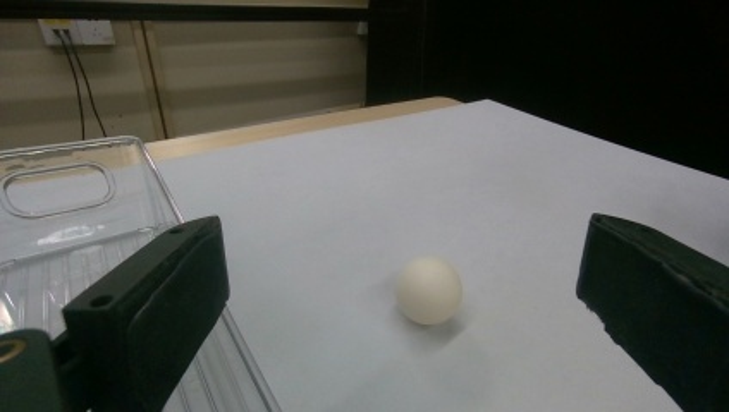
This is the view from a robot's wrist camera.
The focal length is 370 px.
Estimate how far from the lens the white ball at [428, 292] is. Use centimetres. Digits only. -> 20.7
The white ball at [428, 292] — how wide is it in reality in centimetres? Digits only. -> 3.7
